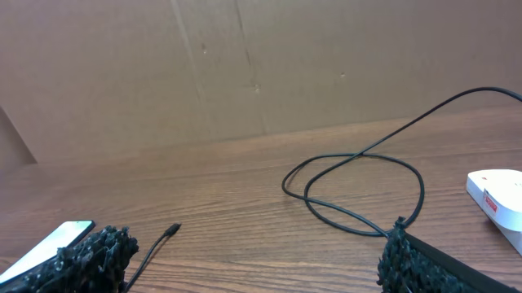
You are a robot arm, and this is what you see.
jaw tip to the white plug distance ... 0.312 metres
